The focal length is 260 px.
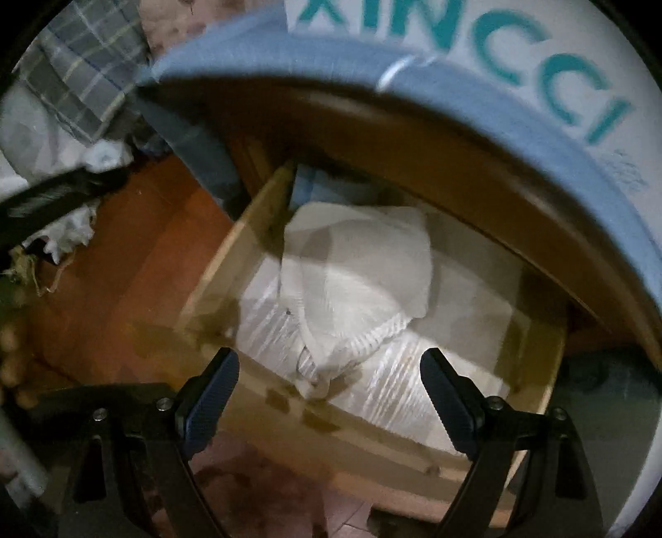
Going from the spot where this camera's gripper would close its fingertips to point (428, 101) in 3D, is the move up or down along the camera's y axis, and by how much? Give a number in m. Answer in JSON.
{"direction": "up", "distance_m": 0.093}

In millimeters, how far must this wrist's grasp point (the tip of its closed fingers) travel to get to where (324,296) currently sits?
96

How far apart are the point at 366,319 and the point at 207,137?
0.222 m

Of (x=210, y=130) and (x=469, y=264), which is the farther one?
(x=469, y=264)

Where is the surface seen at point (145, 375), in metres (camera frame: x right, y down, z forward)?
(-0.462, 0.236, 0.485)

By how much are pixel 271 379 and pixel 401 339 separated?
0.135 m

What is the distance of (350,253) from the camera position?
222 mm

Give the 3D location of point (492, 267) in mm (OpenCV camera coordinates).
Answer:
(202, -17, 273)

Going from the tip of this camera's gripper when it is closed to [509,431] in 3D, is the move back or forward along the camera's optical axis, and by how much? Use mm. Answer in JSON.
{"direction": "back", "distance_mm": 77}

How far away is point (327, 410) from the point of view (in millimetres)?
208

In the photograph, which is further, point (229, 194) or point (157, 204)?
point (157, 204)

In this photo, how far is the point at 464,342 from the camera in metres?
0.251

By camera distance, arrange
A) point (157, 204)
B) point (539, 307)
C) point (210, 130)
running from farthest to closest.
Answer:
point (157, 204)
point (539, 307)
point (210, 130)

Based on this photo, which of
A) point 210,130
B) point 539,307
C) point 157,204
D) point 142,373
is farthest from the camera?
point 157,204

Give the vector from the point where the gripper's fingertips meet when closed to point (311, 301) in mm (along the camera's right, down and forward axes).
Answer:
(-18, -18, 98)

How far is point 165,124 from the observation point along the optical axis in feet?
0.482

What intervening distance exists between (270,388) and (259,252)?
15.1 centimetres

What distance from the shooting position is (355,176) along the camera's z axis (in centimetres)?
25.9

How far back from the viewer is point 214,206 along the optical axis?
59.9 cm

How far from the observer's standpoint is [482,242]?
0.921 feet

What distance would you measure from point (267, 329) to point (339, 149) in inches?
7.63

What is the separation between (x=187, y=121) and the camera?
16.0 cm

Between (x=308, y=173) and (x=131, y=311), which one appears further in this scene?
(x=131, y=311)

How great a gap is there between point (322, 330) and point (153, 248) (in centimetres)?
60.3

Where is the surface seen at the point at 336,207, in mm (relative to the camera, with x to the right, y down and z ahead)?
(7, -71, 243)

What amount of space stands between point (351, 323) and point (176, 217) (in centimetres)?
61.8

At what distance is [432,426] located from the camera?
0.729ft
